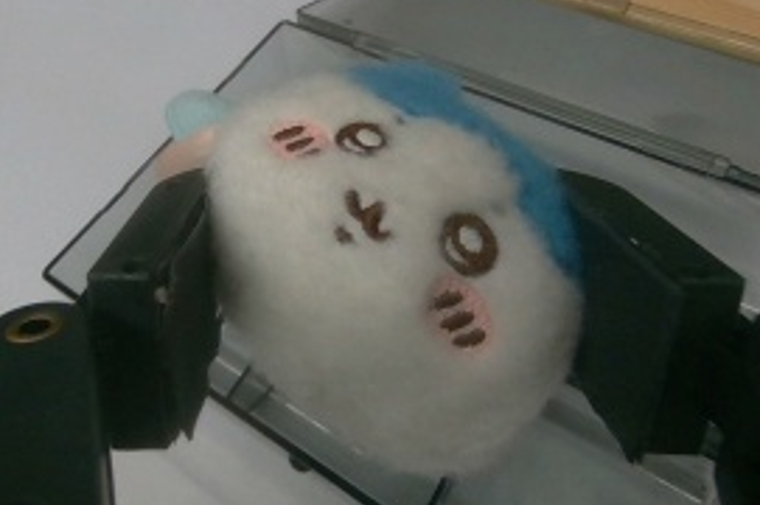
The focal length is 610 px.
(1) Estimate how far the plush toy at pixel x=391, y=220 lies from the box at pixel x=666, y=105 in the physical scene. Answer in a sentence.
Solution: The distance is about 8.4 inches.
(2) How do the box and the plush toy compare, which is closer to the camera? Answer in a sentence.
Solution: Pretty sure it's the plush toy.
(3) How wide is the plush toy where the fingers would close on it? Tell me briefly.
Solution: About 1.8 inches.
